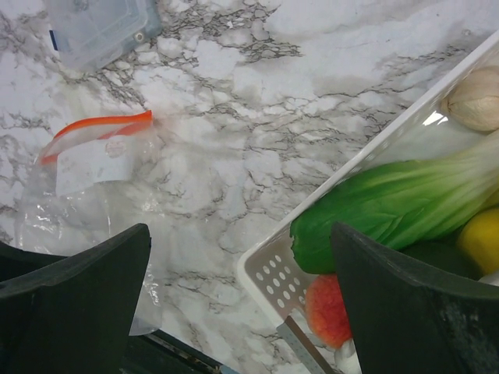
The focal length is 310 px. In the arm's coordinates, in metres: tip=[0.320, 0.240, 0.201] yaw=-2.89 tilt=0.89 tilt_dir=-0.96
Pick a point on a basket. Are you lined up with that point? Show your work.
Basket: pixel (422, 134)
Going straight down, the gripper lands at: (295, 206)
Error right in the image: about 0.097 m
Error up in the image: about 0.059 m
Image right, in the arm's axes = (cos(yaw), sin(yaw)) = (cos(-2.89), sin(-2.89)) = (-0.969, -0.249)
Image up, in the arm's axes = (-sin(yaw), cos(yaw)) = (0.249, -0.969)
Move = error right * image right + error up * image up = 0.097 * (-0.969, -0.249) + 0.059 * (0.249, -0.969) = (-0.079, -0.081) m
Goal = tip + move = (0.320, 0.240) + (-0.079, -0.081) = (0.241, 0.159) m
Length of the move = sqrt((-0.079)^2 + (-0.081)^2) = 0.113 m
Lined up (within 0.02 m)? 0.113 >= 0.02, so no
